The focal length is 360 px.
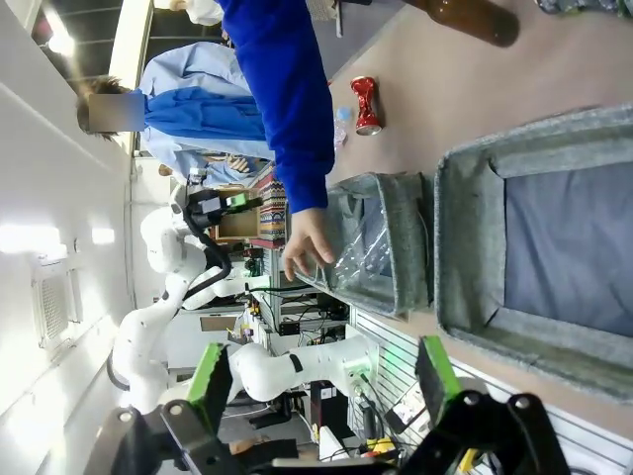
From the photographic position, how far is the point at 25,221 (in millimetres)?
2086

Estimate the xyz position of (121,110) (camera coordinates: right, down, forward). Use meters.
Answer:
(-0.711, -0.485, 1.101)

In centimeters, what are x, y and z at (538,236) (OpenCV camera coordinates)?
(24.9, -0.9, 34.9)

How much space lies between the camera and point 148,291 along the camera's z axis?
532.5 cm

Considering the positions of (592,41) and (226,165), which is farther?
(226,165)

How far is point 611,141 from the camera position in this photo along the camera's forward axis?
0.240 m

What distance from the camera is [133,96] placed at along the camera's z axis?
3.673 feet

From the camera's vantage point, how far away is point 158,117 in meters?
1.151

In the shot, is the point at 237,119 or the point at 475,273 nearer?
the point at 475,273

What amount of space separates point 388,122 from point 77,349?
344.1 cm

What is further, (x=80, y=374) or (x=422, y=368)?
(x=80, y=374)

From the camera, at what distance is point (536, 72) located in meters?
0.326

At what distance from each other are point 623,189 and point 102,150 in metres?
4.951

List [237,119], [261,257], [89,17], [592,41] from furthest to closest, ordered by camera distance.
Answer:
1. [89,17]
2. [261,257]
3. [237,119]
4. [592,41]

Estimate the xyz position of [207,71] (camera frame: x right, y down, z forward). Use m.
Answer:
(-0.396, -0.620, 1.144)

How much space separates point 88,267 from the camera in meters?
3.348

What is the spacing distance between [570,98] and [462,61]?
0.200m

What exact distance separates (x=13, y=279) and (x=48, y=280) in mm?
579

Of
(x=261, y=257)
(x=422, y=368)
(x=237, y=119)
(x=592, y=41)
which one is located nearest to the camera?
(x=422, y=368)

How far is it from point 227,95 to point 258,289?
1.531m

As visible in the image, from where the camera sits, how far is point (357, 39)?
7.943ft

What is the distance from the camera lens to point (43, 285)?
7.361 ft

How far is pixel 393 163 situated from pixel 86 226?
150.46 inches
